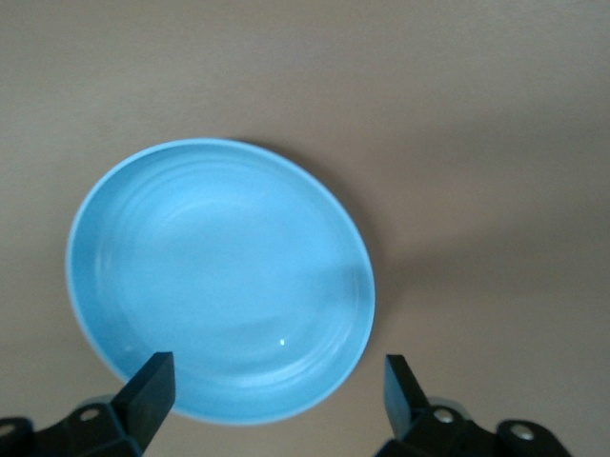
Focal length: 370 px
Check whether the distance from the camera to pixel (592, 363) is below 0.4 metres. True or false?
true
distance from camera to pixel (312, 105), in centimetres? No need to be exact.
~22 centimetres
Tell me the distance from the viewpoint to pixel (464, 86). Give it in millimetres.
~206 millimetres
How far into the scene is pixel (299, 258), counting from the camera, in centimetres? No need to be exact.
~24 centimetres
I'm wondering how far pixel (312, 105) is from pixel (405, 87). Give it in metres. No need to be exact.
~0.05 metres
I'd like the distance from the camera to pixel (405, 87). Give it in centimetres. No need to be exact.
~21 centimetres
